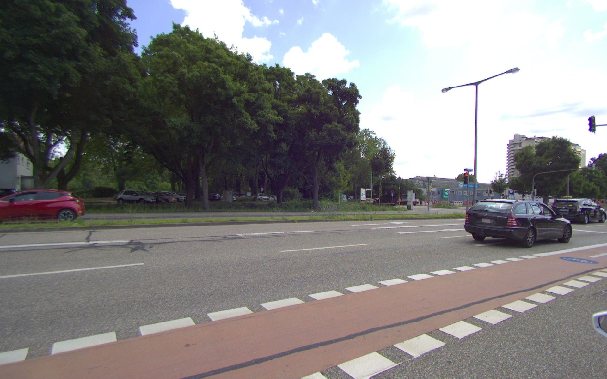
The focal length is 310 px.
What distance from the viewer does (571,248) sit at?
8.92 m

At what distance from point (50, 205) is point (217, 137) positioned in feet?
35.0

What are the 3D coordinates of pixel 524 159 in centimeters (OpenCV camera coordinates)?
(3677, -513, 5228)

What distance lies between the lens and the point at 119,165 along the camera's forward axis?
52.2 m

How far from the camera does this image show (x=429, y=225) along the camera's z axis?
46.5ft

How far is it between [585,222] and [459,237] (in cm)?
1364

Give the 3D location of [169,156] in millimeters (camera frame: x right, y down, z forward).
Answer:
(-12906, -3250, 29573)

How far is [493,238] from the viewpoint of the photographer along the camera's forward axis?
10416 mm

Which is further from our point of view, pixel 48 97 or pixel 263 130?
pixel 263 130

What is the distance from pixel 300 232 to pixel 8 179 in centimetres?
4787

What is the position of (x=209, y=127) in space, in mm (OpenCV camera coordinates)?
(-6948, -4441, 22410)

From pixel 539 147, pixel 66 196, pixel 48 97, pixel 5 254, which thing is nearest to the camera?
pixel 5 254

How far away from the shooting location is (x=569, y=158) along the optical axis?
162ft

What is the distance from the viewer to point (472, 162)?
928 inches

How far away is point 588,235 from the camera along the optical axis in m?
12.4

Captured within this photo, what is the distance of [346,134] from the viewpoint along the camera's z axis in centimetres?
2526

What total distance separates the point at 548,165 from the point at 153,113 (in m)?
58.7

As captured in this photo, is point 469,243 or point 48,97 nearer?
point 469,243

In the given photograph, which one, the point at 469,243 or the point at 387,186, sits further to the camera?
the point at 387,186

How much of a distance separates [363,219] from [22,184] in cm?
4916

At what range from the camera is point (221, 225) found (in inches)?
479

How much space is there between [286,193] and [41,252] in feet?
137

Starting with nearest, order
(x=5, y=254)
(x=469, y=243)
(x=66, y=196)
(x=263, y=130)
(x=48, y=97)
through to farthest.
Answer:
(x=5, y=254)
(x=469, y=243)
(x=66, y=196)
(x=48, y=97)
(x=263, y=130)
